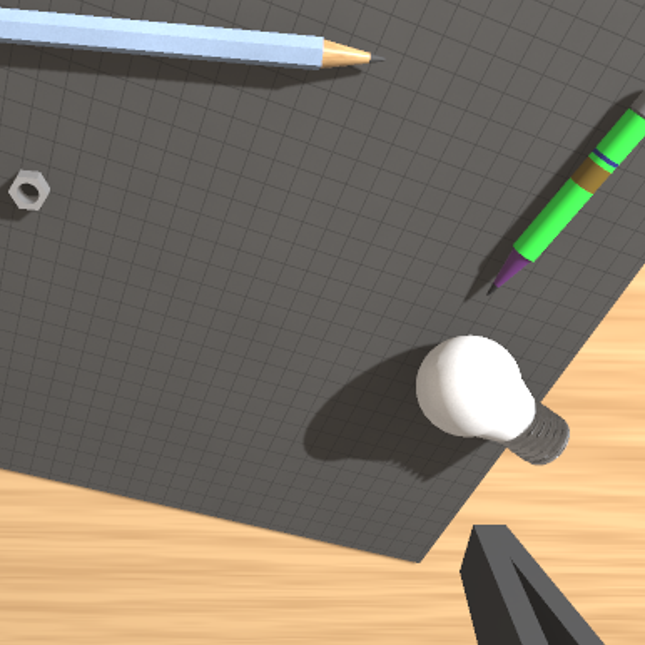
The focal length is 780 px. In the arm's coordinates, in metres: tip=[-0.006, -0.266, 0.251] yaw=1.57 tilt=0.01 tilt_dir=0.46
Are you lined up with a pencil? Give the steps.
Pencil: at (151, 39)
Going straight down, the gripper lands at: (195, 72)
Error right in the picture ≈ -0.014 m
Error up in the picture ≈ 0.013 m
Picture right, in the arm's axes = (cos(yaw), sin(yaw)) = (cos(1.57), sin(1.57)) = (0.001, 1.000)
Picture up, in the arm's axes = (-sin(yaw), cos(yaw)) = (-1.000, 0.001)
Move = error right × picture right + error up × picture up = -0.014 × (0.001, 1.000) + 0.013 × (-1.000, 0.001) = (-0.013, -0.014) m
New position = tip + move = (-0.006, -0.266) + (-0.013, -0.014) = (-0.019, -0.280) m
Length of the move = √((-0.013)² + (-0.014)²) = 0.019 m
Lined up (within 0.02 m)? 0.019 < 0.02, so yes
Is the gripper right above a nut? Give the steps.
Nut: at (25, 199)
Going straight down, the gripper lands at: (195, 72)
Error right in the picture ≈ -0.066 m
Error up in the picture ≈ -0.046 m
Picture right, in the arm's axes = (cos(yaw), sin(yaw)) = (cos(1.57), sin(1.57)) = (0.001, 1.000)
Picture up, in the arm's axes = (-sin(yaw), cos(yaw)) = (-1.000, 0.001)
Move = error right × picture right + error up × picture up = -0.066 × (0.001, 1.000) + (-0.046) × (-1.000, 0.001) = (0.046, -0.066) m
New position = tip + move = (-0.006, -0.266) + (0.046, -0.066) = (0.040, -0.332) m
Length of the move = √(0.046² + (-0.066)²) = 0.080 m
Lined up (within 0.02 m)? 0.080 ≥ 0.02, so no
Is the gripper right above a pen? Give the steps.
Pen: at (585, 181)
Going straight down, the gripper lands at: (195, 72)
Error right in the picture ≈ 0.147 m
Error up in the picture ≈ -0.035 m
Picture right, in the arm's axes = (cos(yaw), sin(yaw)) = (cos(1.57), sin(1.57)) = (0.001, 1.000)
Picture up, in the arm's axes = (-sin(yaw), cos(yaw)) = (-1.000, 0.001)
Move = error right × picture right + error up × picture up = 0.147 × (0.001, 1.000) + (-0.035) × (-1.000, 0.001) = (0.035, 0.147) m
New position = tip + move = (-0.006, -0.266) + (0.035, 0.147) = (0.029, -0.119) m
Length of the move = √(0.035² + 0.147²) = 0.151 m
Lined up (within 0.02 m)? 0.151 ≥ 0.02, so no
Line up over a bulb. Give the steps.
Bulb: at (487, 400)
Going straight down, the gripper lands at: (195, 72)
Error right in the picture ≈ 0.118 m
Error up in the picture ≈ -0.115 m
Picture right, in the arm's axes = (cos(yaw), sin(yaw)) = (cos(1.57), sin(1.57)) = (0.001, 1.000)
Picture up, in the arm's axes = (-sin(yaw), cos(yaw)) = (-1.000, 0.001)
Move = error right × picture right + error up × picture up = 0.118 × (0.001, 1.000) + (-0.115) × (-1.000, 0.001) = (0.115, 0.118) m
New position = tip + move = (-0.006, -0.266) + (0.115, 0.118) = (0.109, -0.148) m
Length of the move = √(0.115² + 0.118²) = 0.165 m
Lined up to begin with (within 0.02 m)? 0.165 ≥ 0.02, so no
